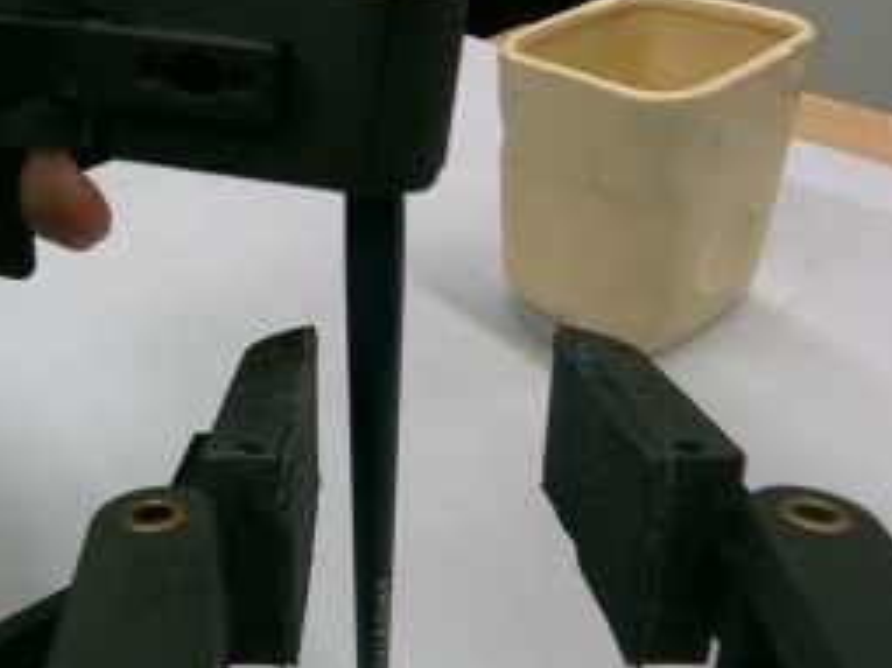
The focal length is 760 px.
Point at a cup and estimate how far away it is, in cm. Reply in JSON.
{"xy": [613, 239], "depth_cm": 25.7}
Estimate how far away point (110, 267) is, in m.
0.395
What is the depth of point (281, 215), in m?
0.414
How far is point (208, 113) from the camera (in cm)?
8.2
